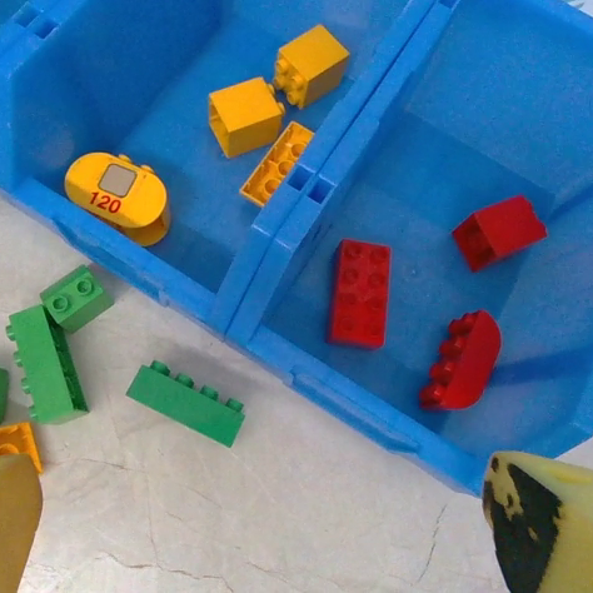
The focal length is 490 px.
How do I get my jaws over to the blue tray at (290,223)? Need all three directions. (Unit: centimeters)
1.4 cm right; 0.7 cm up; 13.5 cm forward
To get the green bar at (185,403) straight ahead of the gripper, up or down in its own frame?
down
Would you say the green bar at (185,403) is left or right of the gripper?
left
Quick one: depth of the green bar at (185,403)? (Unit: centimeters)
26.6 cm
